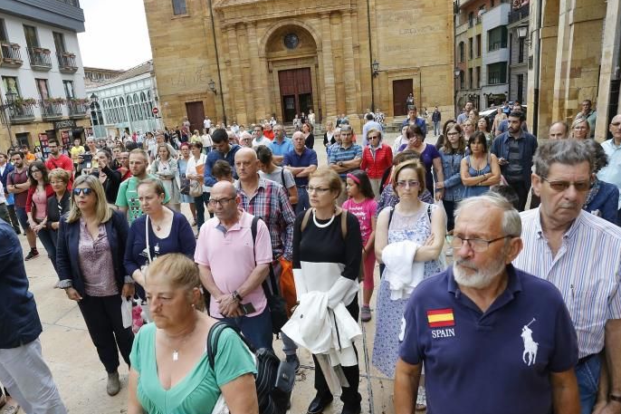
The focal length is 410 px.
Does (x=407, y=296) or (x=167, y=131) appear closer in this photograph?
(x=407, y=296)

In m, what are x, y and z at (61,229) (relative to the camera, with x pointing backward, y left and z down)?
(-3.44, 2.16, 0.20)

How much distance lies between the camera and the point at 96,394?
12.2ft

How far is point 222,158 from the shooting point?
20.1ft

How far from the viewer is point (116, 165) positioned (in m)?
8.65

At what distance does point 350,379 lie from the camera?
3.06 meters

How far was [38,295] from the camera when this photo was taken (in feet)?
19.8

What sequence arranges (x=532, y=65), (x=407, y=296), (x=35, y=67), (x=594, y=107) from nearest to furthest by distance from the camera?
(x=407, y=296)
(x=594, y=107)
(x=532, y=65)
(x=35, y=67)

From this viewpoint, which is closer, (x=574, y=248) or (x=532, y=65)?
(x=574, y=248)

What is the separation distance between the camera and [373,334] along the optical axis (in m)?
4.39

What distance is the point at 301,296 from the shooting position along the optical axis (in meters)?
3.00

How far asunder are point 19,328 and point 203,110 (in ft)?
86.6

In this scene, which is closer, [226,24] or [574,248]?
[574,248]

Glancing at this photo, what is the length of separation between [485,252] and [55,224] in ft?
18.0

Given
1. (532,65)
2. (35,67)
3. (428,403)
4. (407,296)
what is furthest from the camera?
(35,67)

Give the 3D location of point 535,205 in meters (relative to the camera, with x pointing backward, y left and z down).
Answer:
(-7.04, -3.71, -0.01)

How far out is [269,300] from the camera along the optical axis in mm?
3337

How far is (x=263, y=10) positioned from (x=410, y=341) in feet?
89.5

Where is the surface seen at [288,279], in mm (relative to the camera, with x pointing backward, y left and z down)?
(-3536, 200, 635)

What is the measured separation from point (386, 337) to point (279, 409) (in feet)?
4.98

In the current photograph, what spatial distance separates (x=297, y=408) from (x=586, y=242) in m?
2.49

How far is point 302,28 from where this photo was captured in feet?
87.0

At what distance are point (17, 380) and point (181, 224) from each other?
5.51ft
